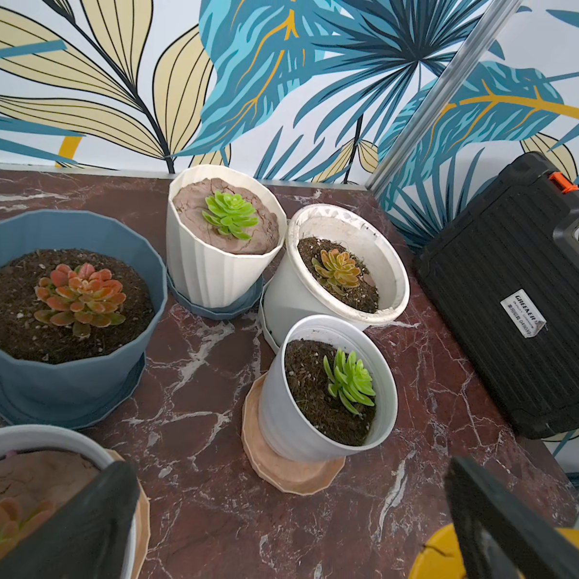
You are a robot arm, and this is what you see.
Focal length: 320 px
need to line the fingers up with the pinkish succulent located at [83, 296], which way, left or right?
Left.
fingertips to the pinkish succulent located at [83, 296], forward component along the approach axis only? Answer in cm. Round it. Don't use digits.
Sixteen centimetres.
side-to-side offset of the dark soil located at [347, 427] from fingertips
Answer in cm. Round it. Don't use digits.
Six centimetres to the right.
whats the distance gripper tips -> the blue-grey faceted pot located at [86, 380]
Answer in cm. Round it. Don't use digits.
Twenty-one centimetres.
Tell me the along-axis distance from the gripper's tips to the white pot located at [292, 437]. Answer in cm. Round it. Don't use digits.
Fourteen centimetres.
